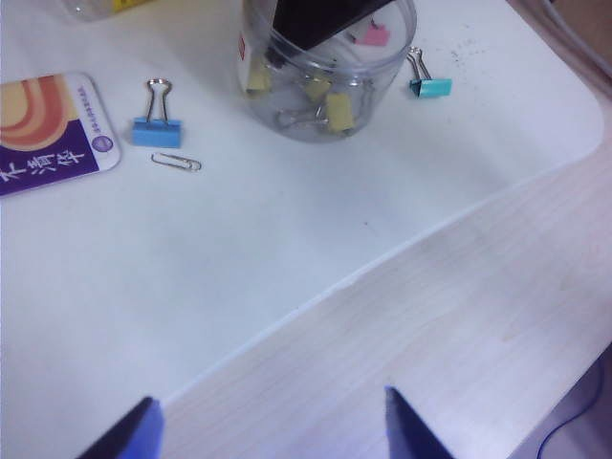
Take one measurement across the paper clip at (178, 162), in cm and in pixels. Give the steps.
True size ≈ 2.8 cm
Opposite edges: (151, 156), (201, 167)
Apparent size = √((201 - 151)² + (167 - 156)²) = 51 px
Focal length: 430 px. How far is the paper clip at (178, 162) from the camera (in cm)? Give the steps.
Distance from the camera = focal length × true size / apparent size = 430 × 2.8 / 51 = 23.6 cm
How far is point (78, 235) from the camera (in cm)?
22.4
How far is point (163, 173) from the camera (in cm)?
24.9
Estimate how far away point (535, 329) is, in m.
0.337
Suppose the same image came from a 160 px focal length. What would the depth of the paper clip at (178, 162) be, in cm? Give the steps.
Distance from the camera = focal length × true size / apparent size = 160 × 2.8 / 51 = 8.8 cm
